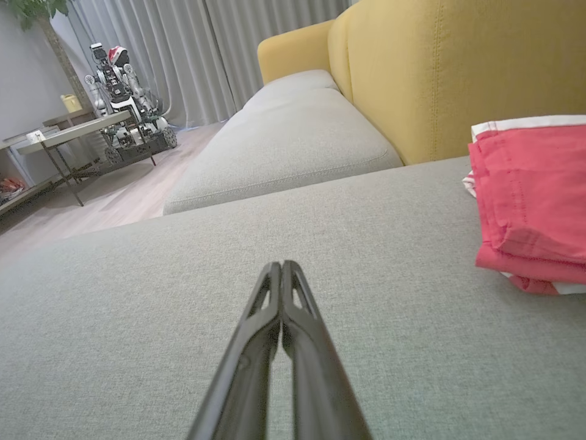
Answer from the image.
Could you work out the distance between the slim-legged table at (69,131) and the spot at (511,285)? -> Roughly 248 cm.
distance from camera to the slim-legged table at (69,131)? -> Roughly 196 cm.
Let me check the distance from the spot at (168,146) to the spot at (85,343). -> Roughly 302 cm.
